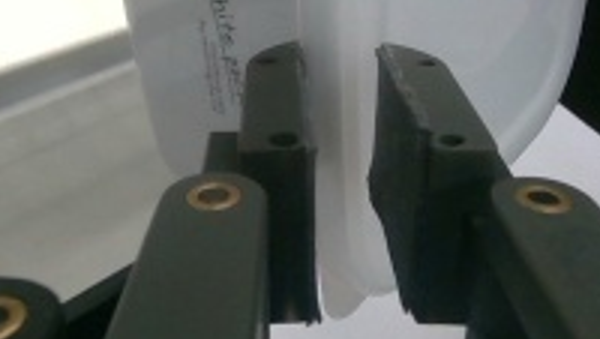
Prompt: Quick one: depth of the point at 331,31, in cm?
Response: about 11.5 centimeters

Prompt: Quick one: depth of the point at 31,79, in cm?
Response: about 39.9 centimeters

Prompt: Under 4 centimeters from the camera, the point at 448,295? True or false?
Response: false

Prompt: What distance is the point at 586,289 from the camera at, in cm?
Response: about 6.2 centimeters

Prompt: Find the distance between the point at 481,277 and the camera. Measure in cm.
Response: about 8.4 centimeters

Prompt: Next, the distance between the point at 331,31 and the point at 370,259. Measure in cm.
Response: about 6.0 centimeters

